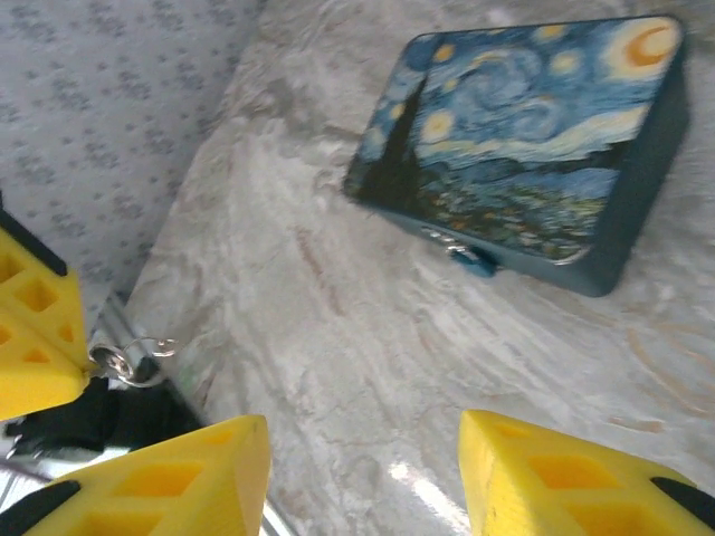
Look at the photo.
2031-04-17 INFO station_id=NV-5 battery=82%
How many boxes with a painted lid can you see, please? Just one.
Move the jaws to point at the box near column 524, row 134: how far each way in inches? 3.3 inches right; 1.4 inches up.
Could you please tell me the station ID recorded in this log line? NV-5
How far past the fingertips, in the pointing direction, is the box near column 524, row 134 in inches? 6.6 inches.
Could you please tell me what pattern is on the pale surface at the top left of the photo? It has a repeating grey floral pattern.
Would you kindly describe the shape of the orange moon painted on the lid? The moon is shaped like a crescent.
